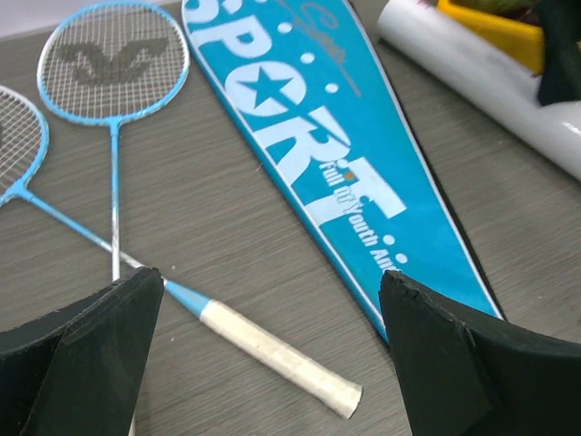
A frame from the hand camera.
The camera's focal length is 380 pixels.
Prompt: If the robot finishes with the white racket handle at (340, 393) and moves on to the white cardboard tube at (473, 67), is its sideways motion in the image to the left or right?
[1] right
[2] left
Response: 1

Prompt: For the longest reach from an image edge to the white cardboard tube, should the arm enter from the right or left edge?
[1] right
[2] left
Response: 2

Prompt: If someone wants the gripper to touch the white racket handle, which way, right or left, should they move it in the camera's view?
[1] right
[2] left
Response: 1

